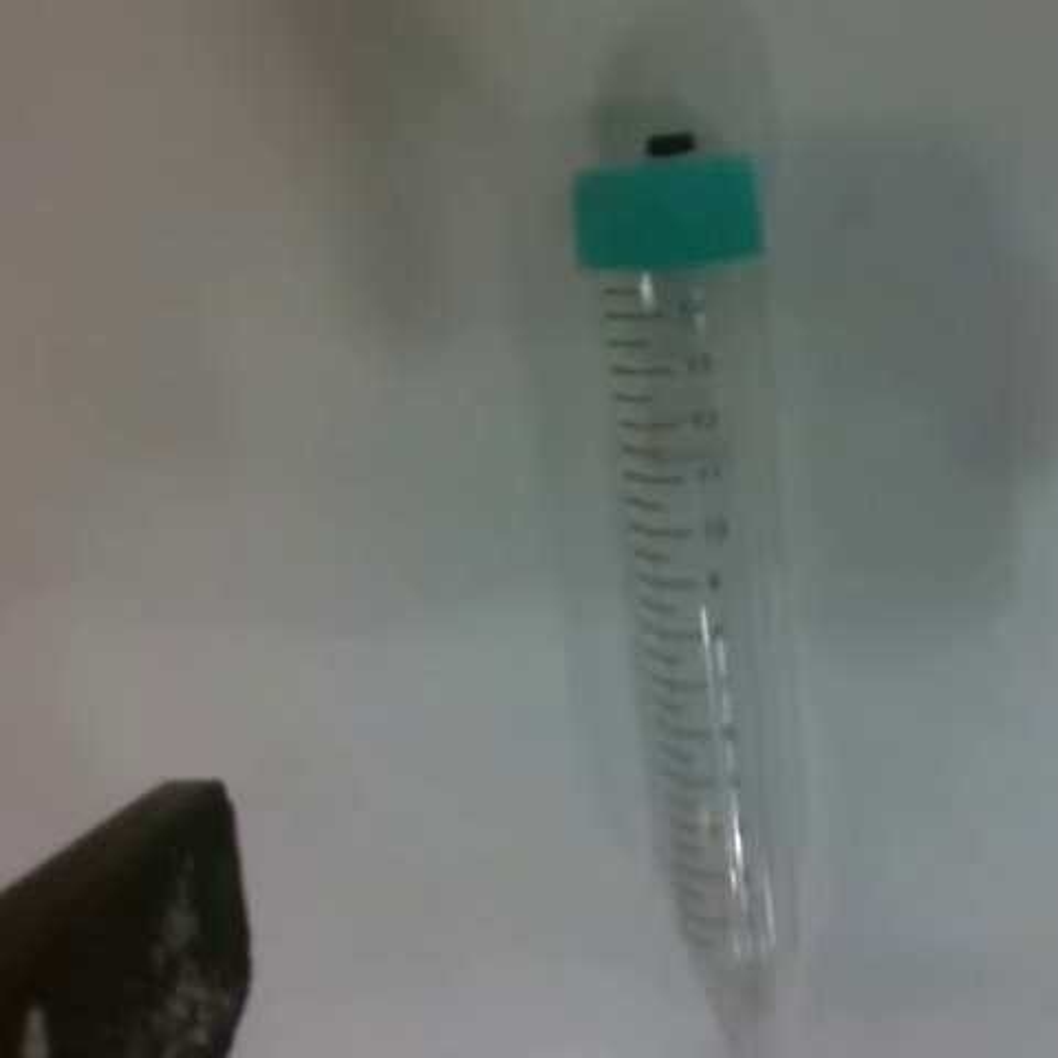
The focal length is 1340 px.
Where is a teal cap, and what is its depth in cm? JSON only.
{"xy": [668, 214], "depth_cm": 14.8}
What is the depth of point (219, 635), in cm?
17.7
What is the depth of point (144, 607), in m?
0.18
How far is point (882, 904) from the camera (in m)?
0.18
